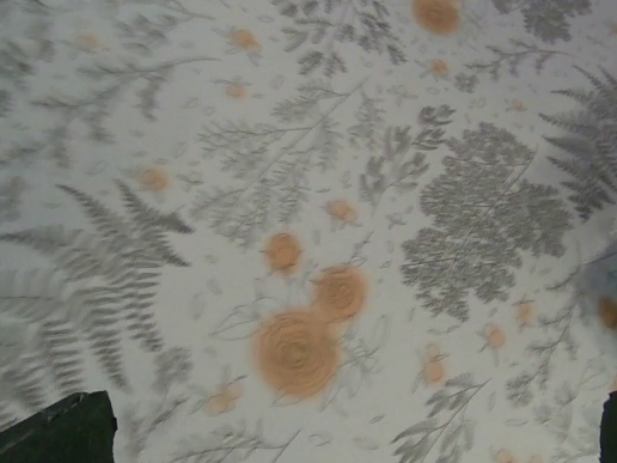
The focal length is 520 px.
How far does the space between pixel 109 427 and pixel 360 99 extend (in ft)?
0.930

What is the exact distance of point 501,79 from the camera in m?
0.383

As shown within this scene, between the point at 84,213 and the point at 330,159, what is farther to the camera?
the point at 330,159

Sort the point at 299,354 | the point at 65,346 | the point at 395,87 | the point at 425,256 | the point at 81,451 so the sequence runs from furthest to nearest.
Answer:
the point at 395,87
the point at 425,256
the point at 299,354
the point at 65,346
the point at 81,451

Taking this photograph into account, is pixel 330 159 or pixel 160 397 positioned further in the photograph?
pixel 330 159

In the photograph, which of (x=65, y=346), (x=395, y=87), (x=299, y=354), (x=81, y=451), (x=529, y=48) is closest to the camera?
(x=81, y=451)

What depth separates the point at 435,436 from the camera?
0.893 ft

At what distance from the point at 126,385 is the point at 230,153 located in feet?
0.449

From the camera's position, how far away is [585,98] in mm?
398

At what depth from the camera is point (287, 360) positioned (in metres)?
0.269

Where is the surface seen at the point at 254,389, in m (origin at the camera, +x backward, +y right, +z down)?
(-0.260, -0.027, 0.079)

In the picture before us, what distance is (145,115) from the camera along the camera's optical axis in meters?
0.302

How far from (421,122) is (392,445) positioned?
0.675ft

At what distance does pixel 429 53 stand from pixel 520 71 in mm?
78

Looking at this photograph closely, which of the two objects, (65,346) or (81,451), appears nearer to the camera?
(81,451)

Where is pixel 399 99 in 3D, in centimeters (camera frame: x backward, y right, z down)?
(-35.1, 6.3, -9.0)

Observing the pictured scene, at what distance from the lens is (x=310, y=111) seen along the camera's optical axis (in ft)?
1.082

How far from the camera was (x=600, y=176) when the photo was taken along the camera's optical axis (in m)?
0.372

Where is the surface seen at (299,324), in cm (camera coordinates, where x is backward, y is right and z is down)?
(-27.8, -0.4, 5.0)

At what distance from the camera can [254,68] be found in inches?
13.05

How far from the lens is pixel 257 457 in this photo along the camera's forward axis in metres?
0.249

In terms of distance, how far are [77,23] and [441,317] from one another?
276mm
